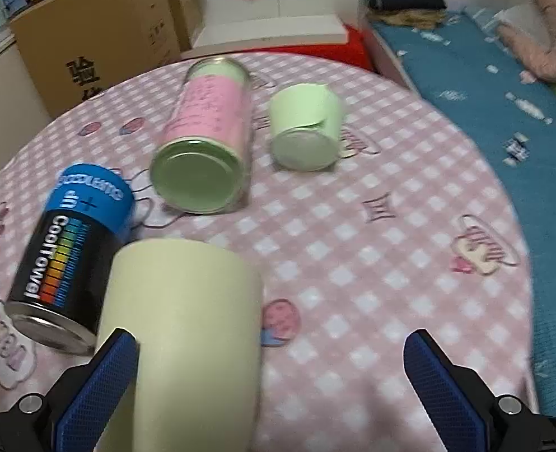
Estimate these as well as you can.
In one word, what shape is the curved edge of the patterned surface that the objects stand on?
Round

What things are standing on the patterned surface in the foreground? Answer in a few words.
A labelled battery and several pastel cylinders

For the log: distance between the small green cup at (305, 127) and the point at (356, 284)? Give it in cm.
about 11.0 cm

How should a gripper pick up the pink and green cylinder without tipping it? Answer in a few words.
Grip both sides gently, lift straight up

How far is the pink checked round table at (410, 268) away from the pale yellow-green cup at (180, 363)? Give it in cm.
about 15.3 cm

